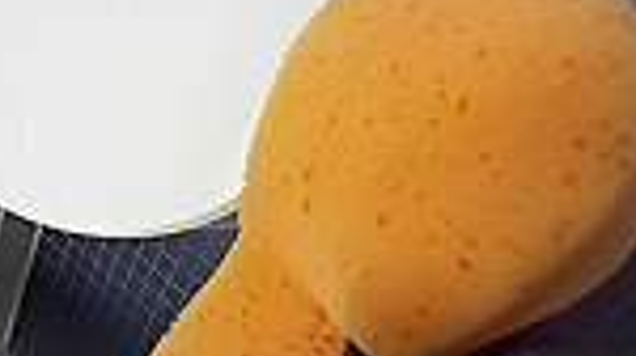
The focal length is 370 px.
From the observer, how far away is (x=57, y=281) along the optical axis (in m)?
1.005

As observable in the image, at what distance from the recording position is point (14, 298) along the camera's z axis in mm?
1060

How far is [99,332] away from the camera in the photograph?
3.152 feet

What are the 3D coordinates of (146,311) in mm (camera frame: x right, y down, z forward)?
(-417, 325, 888)

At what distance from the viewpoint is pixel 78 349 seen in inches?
39.42

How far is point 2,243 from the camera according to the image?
0.938m

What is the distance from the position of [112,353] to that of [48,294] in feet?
0.873

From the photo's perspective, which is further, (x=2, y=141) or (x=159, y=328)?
(x=159, y=328)

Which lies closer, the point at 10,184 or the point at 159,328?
the point at 10,184

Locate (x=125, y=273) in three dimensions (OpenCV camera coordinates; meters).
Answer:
(-0.476, 0.236, 0.904)

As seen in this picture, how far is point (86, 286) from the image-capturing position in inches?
37.86

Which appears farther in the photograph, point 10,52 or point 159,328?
point 159,328

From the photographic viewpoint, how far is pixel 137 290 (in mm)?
893

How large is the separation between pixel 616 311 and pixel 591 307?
2.9cm

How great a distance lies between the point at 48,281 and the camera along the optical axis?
101.9cm

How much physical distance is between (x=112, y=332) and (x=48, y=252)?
0.295 m

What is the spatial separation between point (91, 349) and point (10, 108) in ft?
3.039

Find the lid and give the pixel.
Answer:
[129, 99]

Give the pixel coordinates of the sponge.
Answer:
[447,163]
